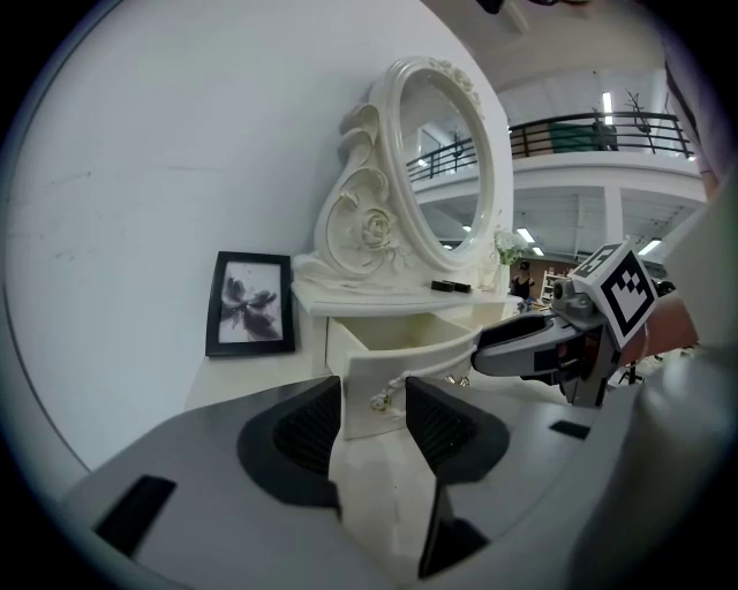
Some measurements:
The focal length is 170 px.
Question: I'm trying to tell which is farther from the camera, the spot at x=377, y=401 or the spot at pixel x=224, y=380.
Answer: The spot at pixel x=224, y=380

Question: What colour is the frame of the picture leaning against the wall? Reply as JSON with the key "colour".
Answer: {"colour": "black"}

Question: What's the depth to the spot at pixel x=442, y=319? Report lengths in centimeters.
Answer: Around 18.0 cm

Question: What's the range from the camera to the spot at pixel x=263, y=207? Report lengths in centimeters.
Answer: Around 23.4 cm

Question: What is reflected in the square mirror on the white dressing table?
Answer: The mirror is actually oval, and it reflects a railing and ceiling lights.

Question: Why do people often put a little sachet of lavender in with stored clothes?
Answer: To keep them smelling fresh and deter moths

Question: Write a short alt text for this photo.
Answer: Fisheye view past gripper jaws of an ornate vanity with an open drawer, beside a framed flower picture.

